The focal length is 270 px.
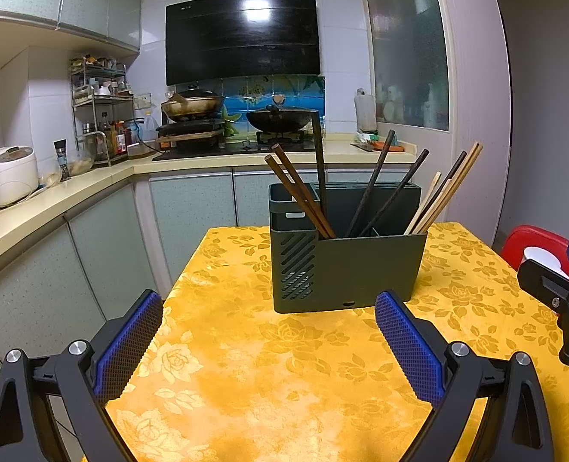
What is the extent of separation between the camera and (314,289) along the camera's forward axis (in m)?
0.344

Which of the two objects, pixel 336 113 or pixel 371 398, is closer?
pixel 371 398

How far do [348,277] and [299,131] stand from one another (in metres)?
1.022

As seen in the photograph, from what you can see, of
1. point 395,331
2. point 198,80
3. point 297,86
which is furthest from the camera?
point 297,86

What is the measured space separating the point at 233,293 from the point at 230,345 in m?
0.107

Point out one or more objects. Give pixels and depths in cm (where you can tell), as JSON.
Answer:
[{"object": "yellow flowered tablecloth", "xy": [268, 365], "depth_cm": 27.7}, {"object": "rice cooker", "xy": [7, 175]}, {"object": "kitchen counter", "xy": [31, 210]}, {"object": "dark green utensil holder", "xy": [347, 266], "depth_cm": 32.9}]

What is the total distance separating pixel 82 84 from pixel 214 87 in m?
0.758

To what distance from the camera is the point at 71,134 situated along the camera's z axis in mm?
927

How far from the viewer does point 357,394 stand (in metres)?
0.233

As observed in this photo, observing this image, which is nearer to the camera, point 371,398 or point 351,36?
point 371,398

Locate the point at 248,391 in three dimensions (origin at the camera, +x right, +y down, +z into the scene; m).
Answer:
(-0.035, 0.170, 0.241)

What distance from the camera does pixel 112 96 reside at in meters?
1.048

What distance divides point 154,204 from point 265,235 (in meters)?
0.699

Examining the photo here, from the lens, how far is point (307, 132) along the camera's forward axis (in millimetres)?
1456

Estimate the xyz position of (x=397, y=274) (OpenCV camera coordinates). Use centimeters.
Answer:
(15.6, 6.1, 34.1)

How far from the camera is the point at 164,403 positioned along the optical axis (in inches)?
8.46

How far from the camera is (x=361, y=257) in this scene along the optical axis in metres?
0.324

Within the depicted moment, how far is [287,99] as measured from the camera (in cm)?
139.4
